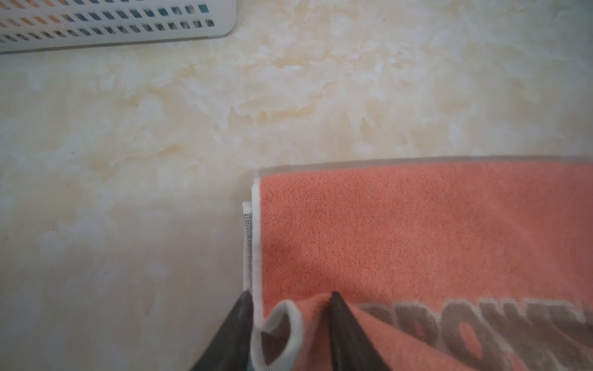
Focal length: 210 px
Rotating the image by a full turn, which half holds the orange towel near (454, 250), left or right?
right
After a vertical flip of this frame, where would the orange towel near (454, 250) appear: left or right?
right
